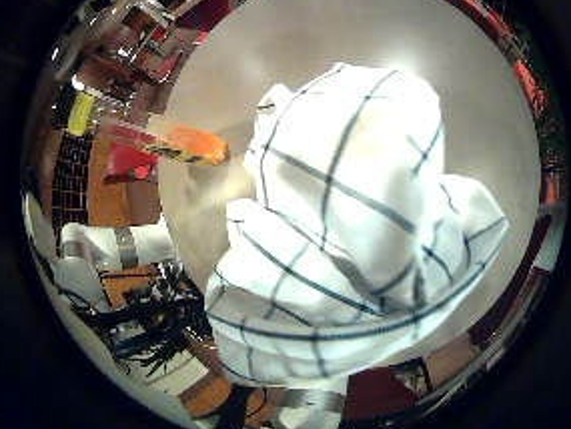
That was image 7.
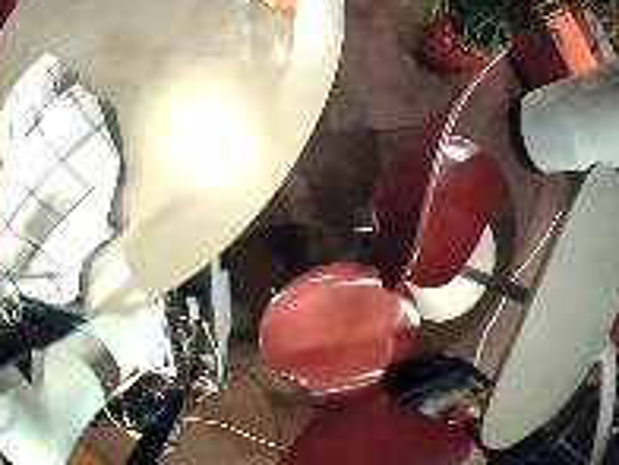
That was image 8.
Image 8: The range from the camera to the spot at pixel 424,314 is one hundred thirty-three centimetres.
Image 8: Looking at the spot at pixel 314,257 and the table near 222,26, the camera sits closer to the table near 222,26.
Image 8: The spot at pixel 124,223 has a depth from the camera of twenty-five centimetres.
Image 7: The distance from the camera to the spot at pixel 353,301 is eight centimetres.
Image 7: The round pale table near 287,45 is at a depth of fourteen centimetres.
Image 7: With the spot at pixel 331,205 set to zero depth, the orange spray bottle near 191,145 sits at seven centimetres.
